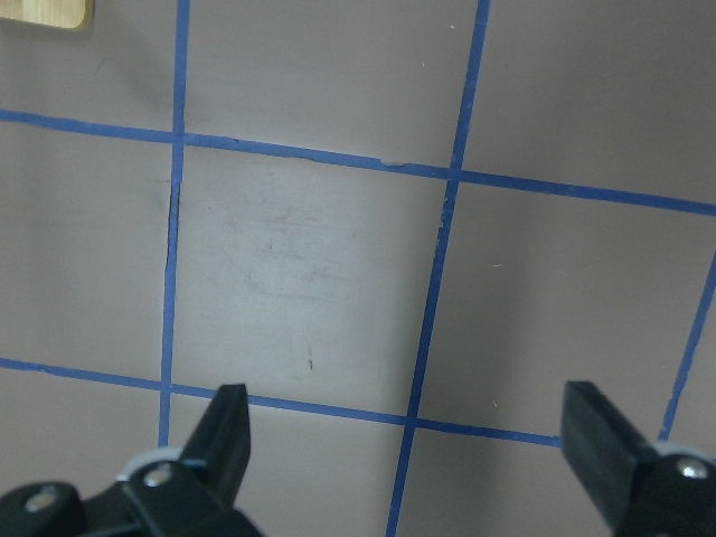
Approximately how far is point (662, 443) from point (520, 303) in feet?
0.66

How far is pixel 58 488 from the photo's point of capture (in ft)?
0.31

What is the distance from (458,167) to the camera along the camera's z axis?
1.471ft

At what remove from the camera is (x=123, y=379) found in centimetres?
50.9

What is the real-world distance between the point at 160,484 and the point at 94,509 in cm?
1.4

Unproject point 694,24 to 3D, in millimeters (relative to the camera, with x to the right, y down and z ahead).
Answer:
(261, -194, 415)

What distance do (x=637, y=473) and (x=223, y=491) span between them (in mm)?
88

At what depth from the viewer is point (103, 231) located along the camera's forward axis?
0.47m

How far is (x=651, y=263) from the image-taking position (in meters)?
0.46

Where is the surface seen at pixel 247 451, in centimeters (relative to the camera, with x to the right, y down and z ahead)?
(-3.3, 5.1, 14.4)

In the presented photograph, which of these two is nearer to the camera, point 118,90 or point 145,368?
point 118,90

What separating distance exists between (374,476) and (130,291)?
29.6 centimetres

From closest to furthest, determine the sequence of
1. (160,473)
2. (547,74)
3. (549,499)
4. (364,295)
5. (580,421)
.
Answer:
1. (160,473)
2. (580,421)
3. (547,74)
4. (364,295)
5. (549,499)

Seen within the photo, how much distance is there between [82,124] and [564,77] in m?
0.41

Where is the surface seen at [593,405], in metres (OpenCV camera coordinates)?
(0.055, 0.034, 0.127)

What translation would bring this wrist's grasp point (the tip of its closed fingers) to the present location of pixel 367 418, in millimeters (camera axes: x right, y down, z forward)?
(-11, 109, 349)

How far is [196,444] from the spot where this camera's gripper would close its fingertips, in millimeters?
67

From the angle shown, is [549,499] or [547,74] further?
[549,499]

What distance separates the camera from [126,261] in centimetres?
48.0

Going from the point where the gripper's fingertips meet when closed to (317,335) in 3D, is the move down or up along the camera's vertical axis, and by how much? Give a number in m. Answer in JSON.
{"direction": "down", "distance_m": 0.025}

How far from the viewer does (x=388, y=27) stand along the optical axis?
1.393 feet

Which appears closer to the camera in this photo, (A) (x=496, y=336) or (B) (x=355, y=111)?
(B) (x=355, y=111)

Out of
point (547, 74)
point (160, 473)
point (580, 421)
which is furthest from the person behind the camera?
point (547, 74)

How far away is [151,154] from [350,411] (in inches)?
11.72

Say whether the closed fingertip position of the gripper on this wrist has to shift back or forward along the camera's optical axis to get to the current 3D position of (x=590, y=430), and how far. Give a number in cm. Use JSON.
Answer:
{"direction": "back", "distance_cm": 3.3}

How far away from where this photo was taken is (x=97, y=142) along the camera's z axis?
1.496 ft

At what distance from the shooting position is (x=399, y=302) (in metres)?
0.48
